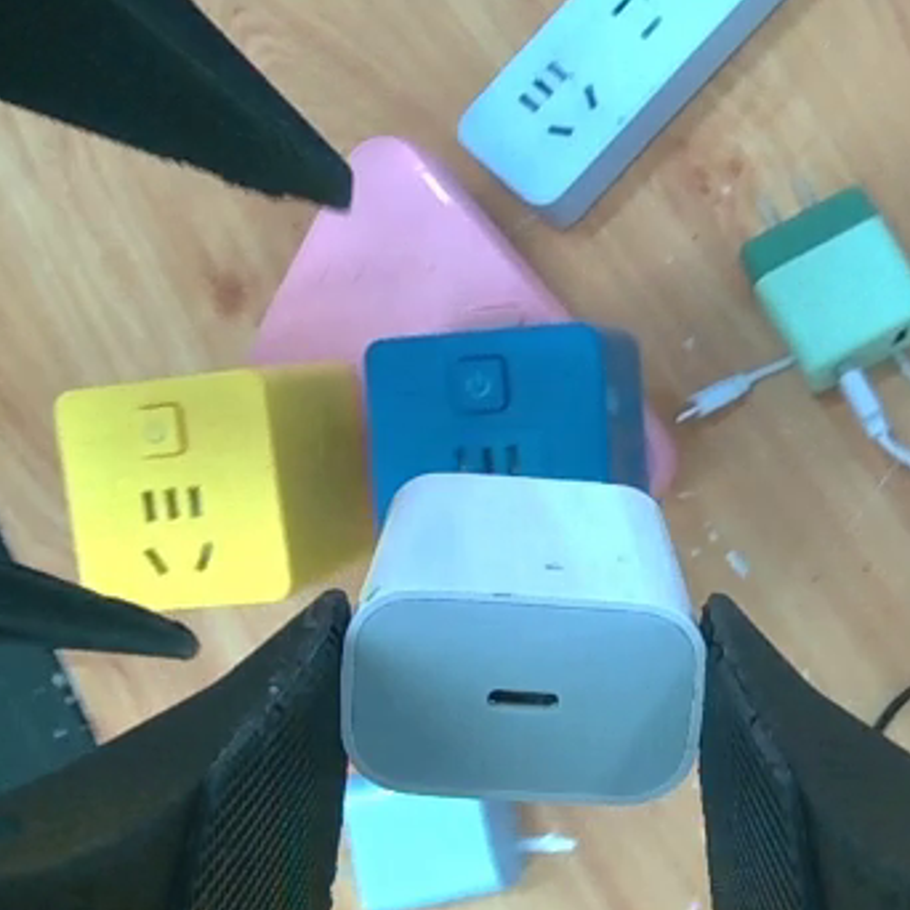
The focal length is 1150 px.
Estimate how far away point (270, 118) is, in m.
0.177
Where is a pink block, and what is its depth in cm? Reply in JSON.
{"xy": [408, 270], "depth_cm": 33.7}
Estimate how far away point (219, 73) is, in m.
0.169
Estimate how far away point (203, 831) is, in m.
0.084
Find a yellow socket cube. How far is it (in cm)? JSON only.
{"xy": [214, 461], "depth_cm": 28.5}
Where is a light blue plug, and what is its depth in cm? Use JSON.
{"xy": [432, 842], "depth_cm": 32.5}
